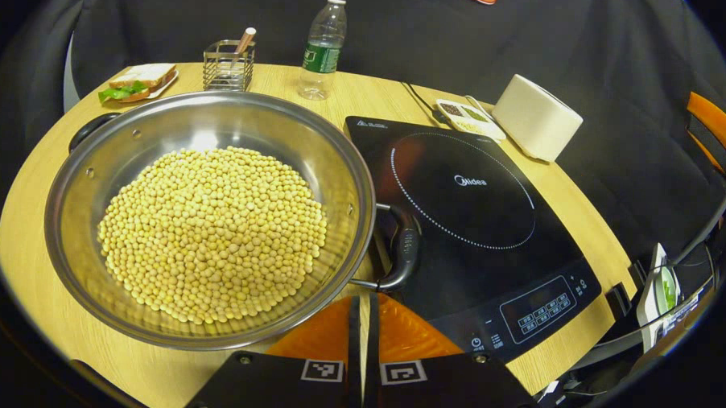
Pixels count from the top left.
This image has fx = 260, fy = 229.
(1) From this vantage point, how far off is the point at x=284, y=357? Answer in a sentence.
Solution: The point at x=284, y=357 sits about 80 millimeters away.
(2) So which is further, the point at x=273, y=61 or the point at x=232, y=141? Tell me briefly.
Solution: Probably the point at x=273, y=61.
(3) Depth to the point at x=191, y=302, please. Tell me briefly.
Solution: Depth: 147 millimeters.
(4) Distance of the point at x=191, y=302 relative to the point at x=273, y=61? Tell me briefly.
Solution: About 717 millimeters apart.
